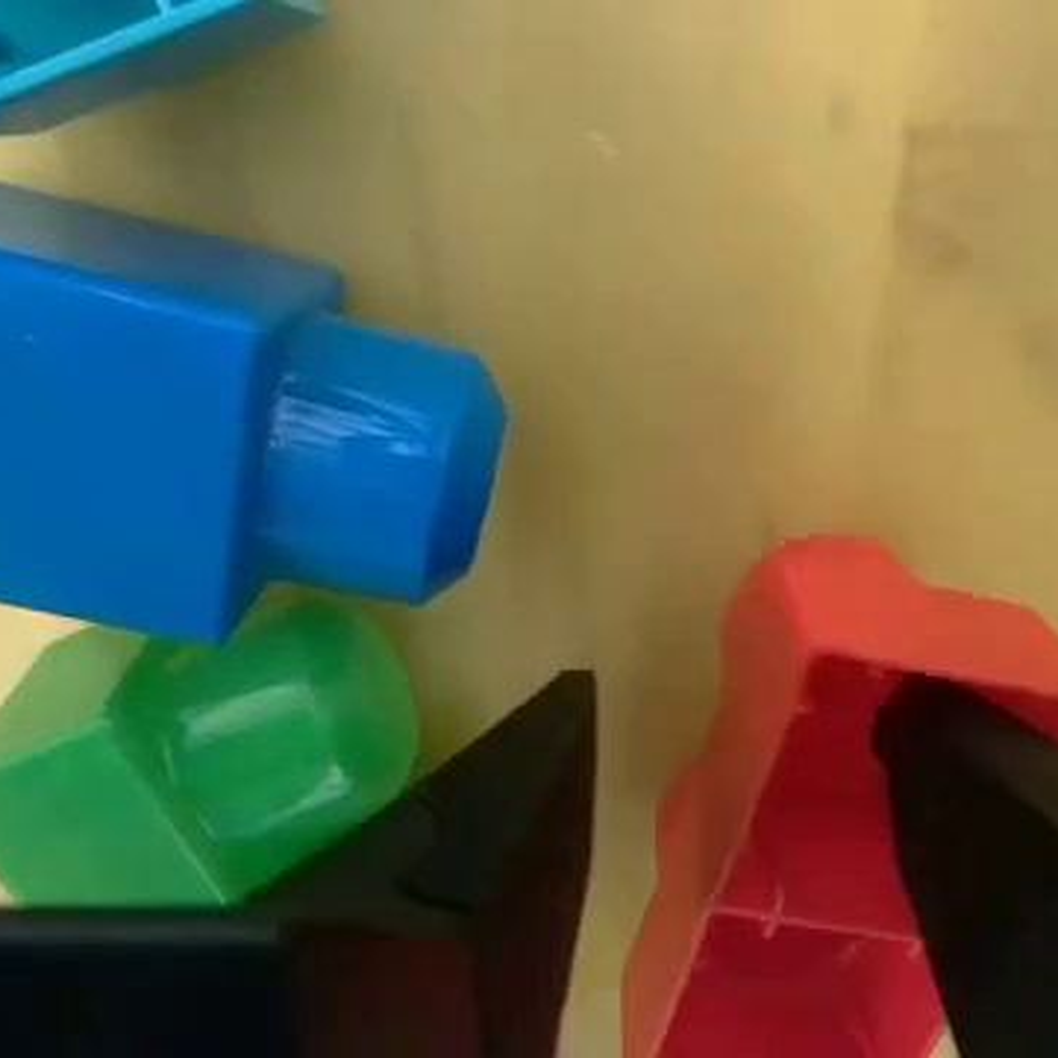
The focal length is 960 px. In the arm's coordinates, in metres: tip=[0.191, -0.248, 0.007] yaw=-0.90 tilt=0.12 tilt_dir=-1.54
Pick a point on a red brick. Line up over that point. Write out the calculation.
Red brick: pixel (836, 706)
Spot straight below the gripper: (739, 704)
Offset right in the picture ≈ 0.010 m
Offset up in the picture ≈ 0.004 m
Picture right, in the arm's axes = (cos(yaw), sin(yaw)) = (cos(-0.90), sin(-0.90)) = (0.622, -0.783)
Picture up, in the arm's axes = (-sin(yaw), cos(yaw)) = (0.783, 0.622)
Move = offset right × picture right + offset up × picture up = 0.010 × (0.622, -0.783) + 0.004 × (0.783, 0.622) = (0.009, -0.005) m
New position = tip + move = (0.191, -0.248) + (0.009, -0.005) = (0.200, -0.253) m
Distance to move = √(0.009² + (-0.005)²) = 0.010 m
Lined up already (within 0.02 m)? 0.010 < 0.02, so yes
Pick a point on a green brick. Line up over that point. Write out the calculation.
Green brick: pixel (189, 765)
Spot straight below the gripper: (739, 704)
Offset right in the picture ≈ -0.057 m
Offset up in the picture ≈ 0.002 m
Picture right, in the arm's axes = (cos(yaw), sin(yaw)) = (cos(-0.90), sin(-0.90)) = (0.622, -0.783)
Picture up, in the arm's axes = (-sin(yaw), cos(yaw)) = (0.783, 0.622)
Move = offset right × picture right + offset up × picture up = -0.057 × (0.622, -0.783) + 0.002 × (0.783, 0.622) = (-0.034, 0.046) m
New position = tip + move = (0.191, -0.248) + (-0.034, 0.046) = (0.157, -0.202) m
Distance to move = √((-0.034)² + 0.046²) = 0.057 m
Lined up already (within 0.02 m)? 0.057 ≥ 0.02, so no
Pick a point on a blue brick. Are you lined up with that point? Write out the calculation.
Blue brick: pixel (27, 383)
Spot straight below the gripper: (739, 704)
Offset right in the picture ≈ -0.060 m
Offset up in the picture ≈ 0.043 m
Picture right, in the arm's axes = (cos(yaw), sin(yaw)) = (cos(-0.90), sin(-0.90)) = (0.622, -0.783)
Picture up, in the arm's axes = (-sin(yaw), cos(yaw)) = (0.783, 0.622)
Move = offset right × picture right + offset up × picture up = -0.060 × (0.622, -0.783) + 0.043 × (0.783, 0.622) = (-0.004, 0.074) m
New position = tip + move = (0.191, -0.248) + (-0.004, 0.074) = (0.187, -0.174) m
Distance to move = √((-0.004)² + 0.074²) = 0.074 m
Lined up (within 0.02 m)? 0.074 ≥ 0.02, so no
